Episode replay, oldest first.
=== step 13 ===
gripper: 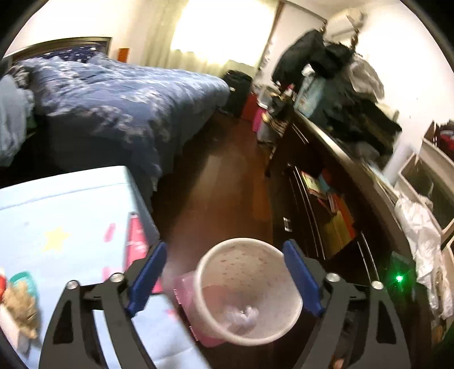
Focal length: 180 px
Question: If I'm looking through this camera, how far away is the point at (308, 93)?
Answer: 85.9 cm.

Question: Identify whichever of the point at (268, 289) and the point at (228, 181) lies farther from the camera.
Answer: The point at (228, 181).

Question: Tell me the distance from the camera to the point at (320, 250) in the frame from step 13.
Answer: 49.4 cm.

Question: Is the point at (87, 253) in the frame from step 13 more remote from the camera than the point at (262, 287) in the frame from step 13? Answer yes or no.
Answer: No.

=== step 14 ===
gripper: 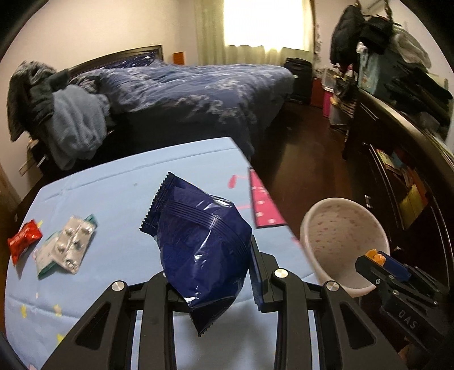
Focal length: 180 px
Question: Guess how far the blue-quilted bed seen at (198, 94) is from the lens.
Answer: 50.6 cm.

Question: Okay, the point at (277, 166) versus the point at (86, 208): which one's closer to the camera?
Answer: The point at (86, 208).

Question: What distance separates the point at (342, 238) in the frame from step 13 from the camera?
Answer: 52.8 cm.

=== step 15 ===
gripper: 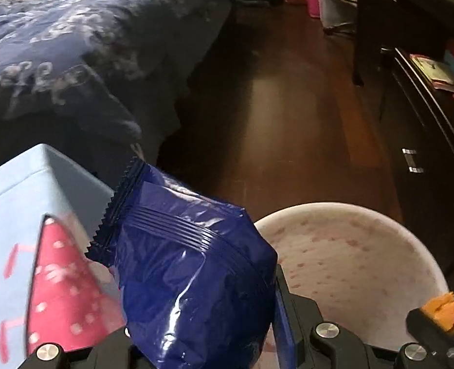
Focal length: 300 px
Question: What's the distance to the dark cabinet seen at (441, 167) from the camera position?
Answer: 47.0 cm.

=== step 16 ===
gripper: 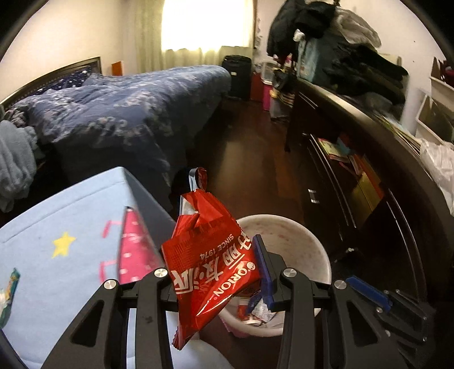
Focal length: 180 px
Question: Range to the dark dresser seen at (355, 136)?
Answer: 40.4 cm.

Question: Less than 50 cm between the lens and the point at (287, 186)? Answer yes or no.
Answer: No.

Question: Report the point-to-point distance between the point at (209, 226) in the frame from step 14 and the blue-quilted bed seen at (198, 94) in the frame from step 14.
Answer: 55.6 cm.

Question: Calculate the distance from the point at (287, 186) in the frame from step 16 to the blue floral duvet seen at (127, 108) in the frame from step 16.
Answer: 93.6 cm.

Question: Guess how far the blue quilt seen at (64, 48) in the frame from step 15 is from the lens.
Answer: 39.8 cm.

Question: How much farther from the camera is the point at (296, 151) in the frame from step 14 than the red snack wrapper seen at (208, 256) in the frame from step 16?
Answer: 116.1 cm.

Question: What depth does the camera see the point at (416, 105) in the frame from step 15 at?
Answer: 57.5 cm.

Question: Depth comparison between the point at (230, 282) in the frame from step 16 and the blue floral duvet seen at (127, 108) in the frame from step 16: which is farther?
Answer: The blue floral duvet seen at (127, 108) in the frame from step 16.

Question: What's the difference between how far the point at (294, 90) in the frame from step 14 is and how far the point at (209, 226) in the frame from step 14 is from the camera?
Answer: 201.3 cm.

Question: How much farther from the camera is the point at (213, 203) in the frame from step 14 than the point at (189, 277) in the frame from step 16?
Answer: 2.2 cm.

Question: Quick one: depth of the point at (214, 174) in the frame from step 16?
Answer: 107.7 cm.

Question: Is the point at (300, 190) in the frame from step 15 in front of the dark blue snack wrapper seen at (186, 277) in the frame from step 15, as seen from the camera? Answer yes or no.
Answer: No.

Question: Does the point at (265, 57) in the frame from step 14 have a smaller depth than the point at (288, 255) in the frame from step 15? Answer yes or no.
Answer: No.

